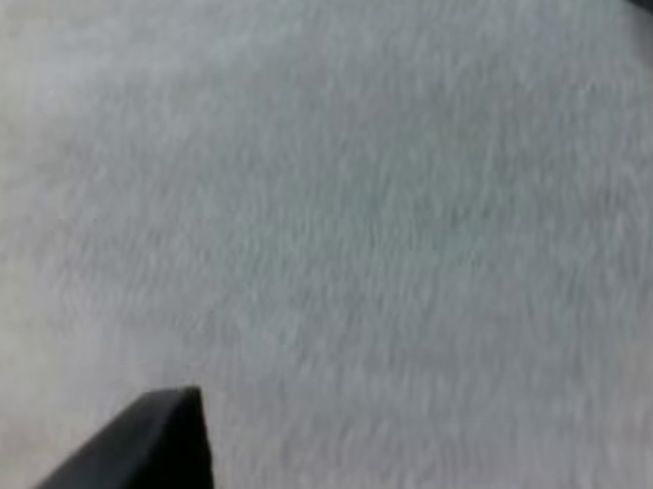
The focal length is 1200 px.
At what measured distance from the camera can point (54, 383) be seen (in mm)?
643

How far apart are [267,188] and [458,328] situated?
0.151m

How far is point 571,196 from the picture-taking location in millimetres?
510

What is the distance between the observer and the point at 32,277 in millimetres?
689

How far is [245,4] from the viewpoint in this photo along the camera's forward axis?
26.77 inches

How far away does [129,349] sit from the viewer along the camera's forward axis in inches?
24.52

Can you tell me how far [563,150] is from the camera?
522 millimetres

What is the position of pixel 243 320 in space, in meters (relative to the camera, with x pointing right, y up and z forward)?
(-0.040, -0.037, 0.591)

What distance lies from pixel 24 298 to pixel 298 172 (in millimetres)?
179

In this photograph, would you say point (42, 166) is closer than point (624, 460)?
No

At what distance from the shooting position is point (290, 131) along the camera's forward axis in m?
0.628

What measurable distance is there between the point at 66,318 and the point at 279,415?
16.2 centimetres

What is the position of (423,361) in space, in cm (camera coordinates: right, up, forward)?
(4.2, -5.1, 51.8)

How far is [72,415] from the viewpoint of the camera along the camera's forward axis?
24.66 inches

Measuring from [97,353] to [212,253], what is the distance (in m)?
0.079

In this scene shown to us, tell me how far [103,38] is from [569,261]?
14.39 inches

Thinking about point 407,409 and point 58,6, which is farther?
point 58,6

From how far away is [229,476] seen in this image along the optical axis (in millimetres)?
553

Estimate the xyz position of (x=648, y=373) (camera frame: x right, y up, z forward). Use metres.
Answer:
(0.122, -0.049, 0.452)

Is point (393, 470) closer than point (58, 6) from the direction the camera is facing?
Yes

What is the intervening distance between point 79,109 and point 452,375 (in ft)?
1.071
